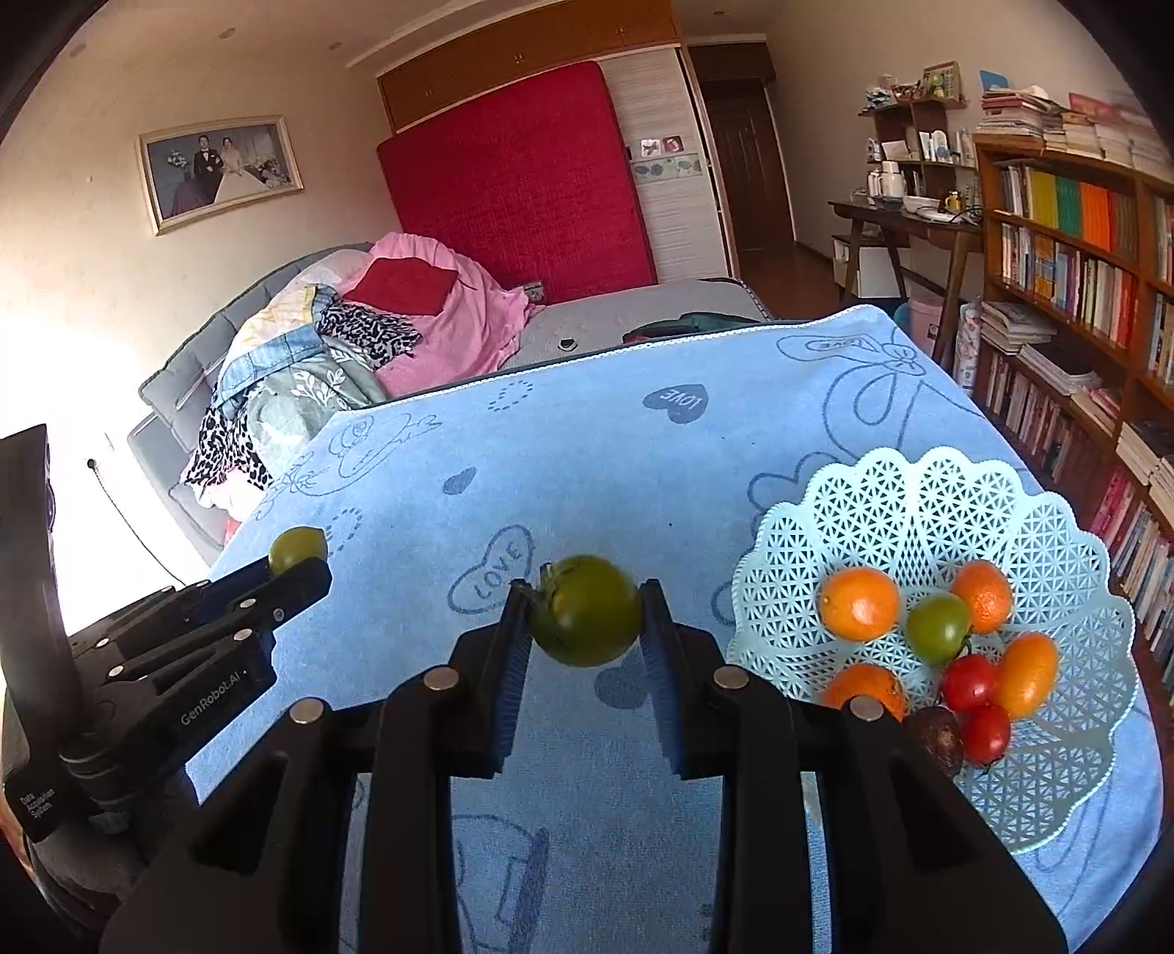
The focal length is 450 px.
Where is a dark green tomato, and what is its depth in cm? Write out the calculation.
Position in the image: (585, 604)
Edge pixels: (586, 555), (586, 666)
Apparent size = 666 − 555 = 111 px
Physical size ≈ 2.9 cm
Depth = focal length × physical size / apparent size = 450 × 2.9 / 111 = 11.8 cm
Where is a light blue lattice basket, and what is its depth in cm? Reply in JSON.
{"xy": [915, 521], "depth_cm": 20.8}
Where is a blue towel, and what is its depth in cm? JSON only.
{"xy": [650, 459], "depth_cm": 36.5}
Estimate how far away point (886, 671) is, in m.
0.144
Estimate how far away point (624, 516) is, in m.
0.323
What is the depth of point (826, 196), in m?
3.016
